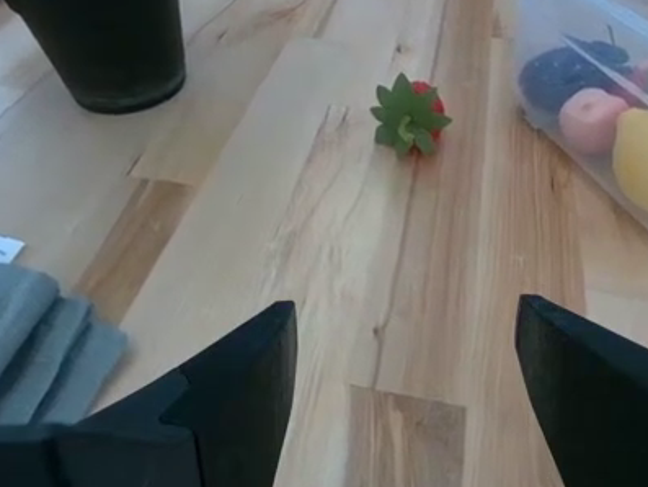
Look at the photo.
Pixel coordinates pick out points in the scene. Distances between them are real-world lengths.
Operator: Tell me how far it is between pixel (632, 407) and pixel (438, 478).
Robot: Roughly 4.4 in.
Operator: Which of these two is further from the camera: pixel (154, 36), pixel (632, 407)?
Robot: I'd go with pixel (154, 36).
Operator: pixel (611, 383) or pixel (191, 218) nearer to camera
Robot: I'd say pixel (611, 383).
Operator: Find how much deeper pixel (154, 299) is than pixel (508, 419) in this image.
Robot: It's 1.5 in deeper.
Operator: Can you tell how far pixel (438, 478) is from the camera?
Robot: Looks like 6.5 in.
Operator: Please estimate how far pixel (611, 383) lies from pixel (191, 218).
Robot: Just about 7.9 in.
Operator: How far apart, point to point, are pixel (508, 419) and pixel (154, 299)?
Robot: About 5.5 in apart.
